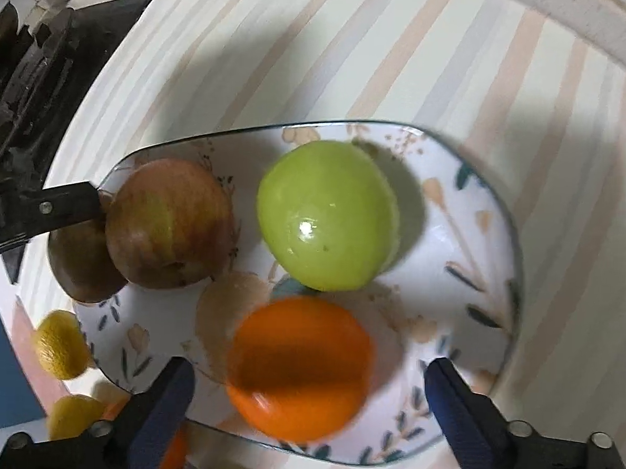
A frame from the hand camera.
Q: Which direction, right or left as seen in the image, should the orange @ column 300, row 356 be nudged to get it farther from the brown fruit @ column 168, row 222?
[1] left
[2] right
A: [2] right
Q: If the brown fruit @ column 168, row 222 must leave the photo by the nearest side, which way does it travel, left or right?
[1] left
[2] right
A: [1] left
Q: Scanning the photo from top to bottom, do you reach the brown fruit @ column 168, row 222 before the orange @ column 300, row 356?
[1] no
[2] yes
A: [2] yes
